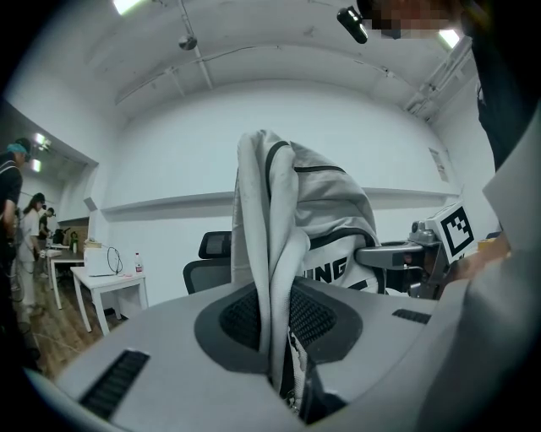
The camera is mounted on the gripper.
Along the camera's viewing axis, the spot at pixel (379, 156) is 101 cm out.
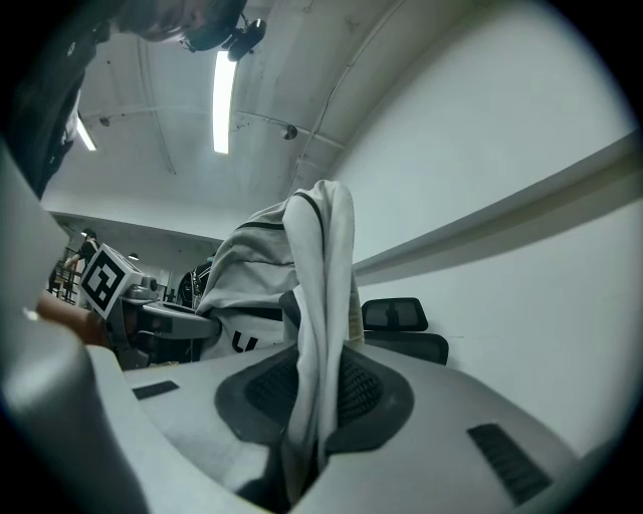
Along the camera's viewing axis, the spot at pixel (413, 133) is 75 cm out.
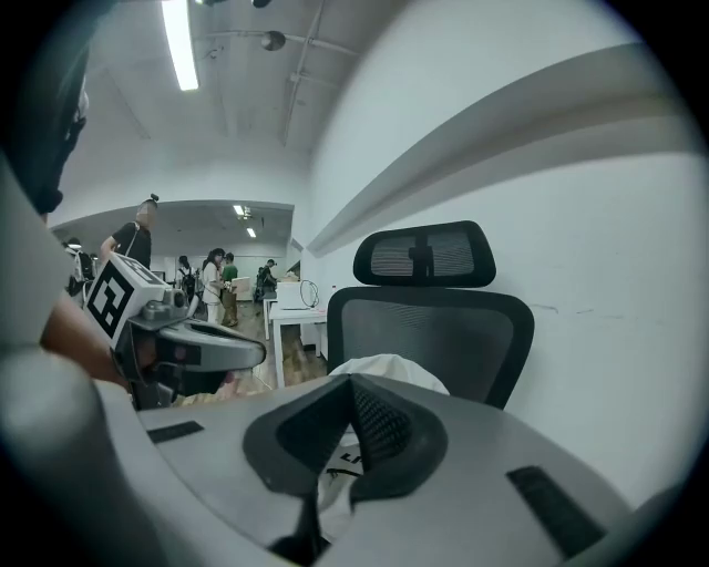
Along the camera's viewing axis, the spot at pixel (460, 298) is 34 cm out.
